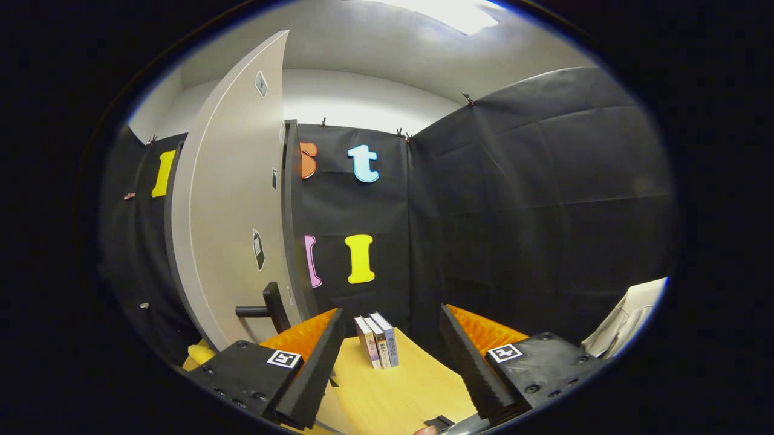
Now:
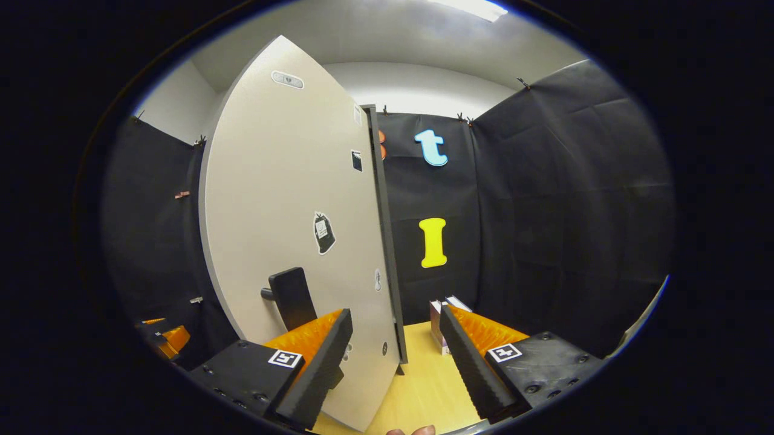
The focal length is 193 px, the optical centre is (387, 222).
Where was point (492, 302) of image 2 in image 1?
[424, 317]
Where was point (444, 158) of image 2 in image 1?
[375, 174]
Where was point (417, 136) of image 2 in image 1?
[350, 151]
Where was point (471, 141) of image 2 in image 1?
[407, 157]
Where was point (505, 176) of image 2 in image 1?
[435, 194]
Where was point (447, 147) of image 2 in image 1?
[380, 163]
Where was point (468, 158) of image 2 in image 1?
[401, 175]
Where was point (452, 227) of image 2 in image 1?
[380, 244]
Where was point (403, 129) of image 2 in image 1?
[338, 143]
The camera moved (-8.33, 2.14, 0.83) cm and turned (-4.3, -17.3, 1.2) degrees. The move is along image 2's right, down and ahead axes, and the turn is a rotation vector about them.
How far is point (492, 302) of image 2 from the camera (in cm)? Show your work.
Same point in image 1: (424, 317)
Lens distortion: too large to triangulate
Estimated depth: about 95.3 cm
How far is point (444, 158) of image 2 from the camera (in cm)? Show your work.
Same point in image 1: (375, 174)
Lens distortion: too large to triangulate
Estimated depth: about 104.6 cm
